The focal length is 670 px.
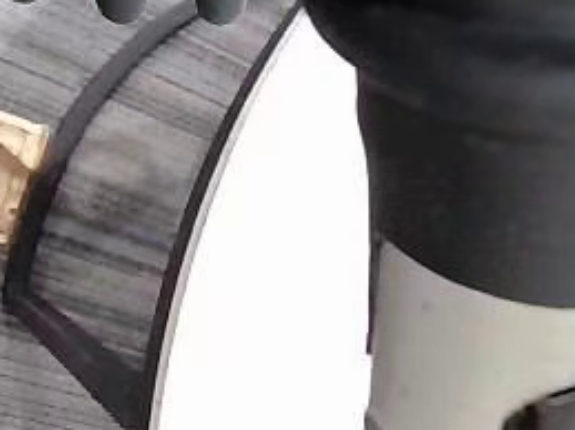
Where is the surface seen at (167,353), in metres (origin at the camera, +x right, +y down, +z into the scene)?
(-0.048, 0.055, 0.264)

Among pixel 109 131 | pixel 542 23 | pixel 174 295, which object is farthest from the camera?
pixel 109 131

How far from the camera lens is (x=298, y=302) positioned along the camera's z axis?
0.997 feet

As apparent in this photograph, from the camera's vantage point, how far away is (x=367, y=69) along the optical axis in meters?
0.065

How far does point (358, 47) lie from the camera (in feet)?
0.210

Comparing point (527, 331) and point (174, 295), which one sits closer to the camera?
point (527, 331)

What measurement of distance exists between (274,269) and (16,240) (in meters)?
0.342

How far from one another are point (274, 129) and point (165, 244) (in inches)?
14.39

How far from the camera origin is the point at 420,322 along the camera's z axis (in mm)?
77

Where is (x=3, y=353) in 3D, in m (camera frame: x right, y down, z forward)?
(-0.246, 0.121, 0.561)

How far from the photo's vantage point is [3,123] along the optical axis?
21.47 inches

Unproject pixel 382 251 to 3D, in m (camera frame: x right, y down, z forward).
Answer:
(0.010, 0.004, 0.078)

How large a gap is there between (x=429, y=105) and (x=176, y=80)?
58.8cm

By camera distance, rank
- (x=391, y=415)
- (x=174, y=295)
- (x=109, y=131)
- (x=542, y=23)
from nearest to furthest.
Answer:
1. (x=542, y=23)
2. (x=391, y=415)
3. (x=174, y=295)
4. (x=109, y=131)

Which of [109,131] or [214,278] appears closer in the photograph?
[214,278]

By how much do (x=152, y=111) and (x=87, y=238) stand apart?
0.435 feet

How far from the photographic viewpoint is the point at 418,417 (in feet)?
0.273

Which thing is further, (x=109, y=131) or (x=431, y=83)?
(x=109, y=131)

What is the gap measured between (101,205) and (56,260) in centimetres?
6.4

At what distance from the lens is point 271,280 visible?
11.63 inches

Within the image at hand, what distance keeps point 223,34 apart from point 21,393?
0.382 m

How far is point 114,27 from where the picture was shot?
1.931 feet

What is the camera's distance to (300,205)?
30.1 centimetres
